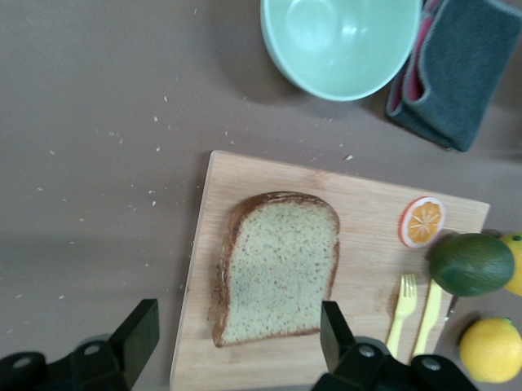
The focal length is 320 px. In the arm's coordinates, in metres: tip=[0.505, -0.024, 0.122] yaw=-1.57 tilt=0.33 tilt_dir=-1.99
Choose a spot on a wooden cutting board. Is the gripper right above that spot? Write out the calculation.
Wooden cutting board: pixel (370, 207)
Spot straight below the gripper: (208, 234)
Gap right in the image ≈ 0.160 m
Gap up in the image ≈ 0.010 m
Image right, in the arm's axes = (cos(yaw), sin(yaw)) = (cos(-1.57), sin(-1.57)) = (0.001, -1.000)
Image up, in the arm's axes = (-sin(yaw), cos(yaw)) = (1.000, 0.001)
Move = gap right × image right + gap up × image up = 0.160 × (0.001, -1.000) + 0.010 × (1.000, 0.001) = (0.010, -0.160) m
New position = tip + move = (0.505, -0.024) + (0.010, -0.160) = (0.515, -0.184) m
Length of the move = √(0.010² + (-0.160)²) = 0.160 m
Lined up (within 0.02 m)? 0.160 ≥ 0.02, so no
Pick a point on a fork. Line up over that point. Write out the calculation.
Fork: pixel (406, 303)
Spot straight below the gripper: (208, 234)
Gap right in the image ≈ 0.211 m
Gap up in the image ≈ -0.104 m
Image right, in the arm's axes = (cos(yaw), sin(yaw)) = (cos(-1.57), sin(-1.57)) = (0.001, -1.000)
Image up, in the arm's axes = (-sin(yaw), cos(yaw)) = (1.000, 0.001)
Move = gap right × image right + gap up × image up = 0.211 × (0.001, -1.000) + (-0.104) × (1.000, 0.001) = (-0.104, -0.211) m
New position = tip + move = (0.505, -0.024) + (-0.104, -0.211) = (0.401, -0.235) m
Length of the move = √((-0.104)² + (-0.211)²) = 0.235 m
Already lined up (within 0.02 m)? 0.235 ≥ 0.02, so no
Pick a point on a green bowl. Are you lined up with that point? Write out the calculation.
Green bowl: pixel (339, 49)
Spot straight below the gripper: (208, 234)
Gap right in the image ≈ 0.111 m
Gap up in the image ≈ 0.151 m
Image right, in the arm's axes = (cos(yaw), sin(yaw)) = (cos(-1.57), sin(-1.57)) = (0.001, -1.000)
Image up, in the arm's axes = (-sin(yaw), cos(yaw)) = (1.000, 0.001)
Move = gap right × image right + gap up × image up = 0.111 × (0.001, -1.000) + 0.151 × (1.000, 0.001) = (0.151, -0.111) m
New position = tip + move = (0.505, -0.024) + (0.151, -0.111) = (0.656, -0.135) m
Length of the move = √(0.151² + (-0.111)²) = 0.187 m
Lined up (within 0.02 m)? 0.187 ≥ 0.02, so no
